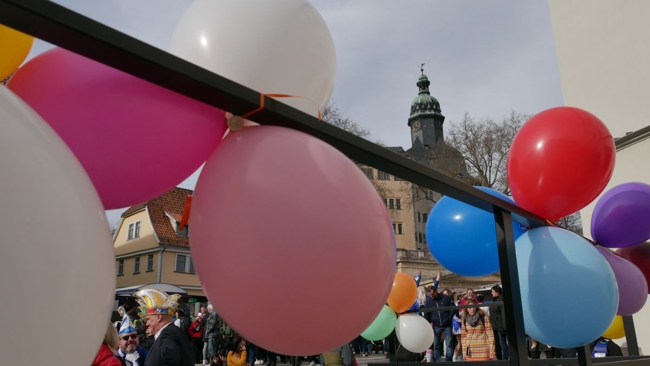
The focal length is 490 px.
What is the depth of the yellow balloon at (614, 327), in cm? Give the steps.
Edge pixels: (615, 315), (615, 339)
Physical size ~ 23.3 cm
Apparent size = 339 - 315 = 24 px
Distance from the camera = focal length * physical size / apparent size = 490 * 23.3 / 24 = 475.7 cm
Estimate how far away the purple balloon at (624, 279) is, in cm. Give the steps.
Edge pixels: (602, 246), (625, 316)
Physical size ~ 40.6 cm
Apparent size = sqrt((625 - 602)**2 + (316 - 246)**2) = 74 px
Distance from the camera = focal length * physical size / apparent size = 490 * 40.6 / 74 = 268.8 cm
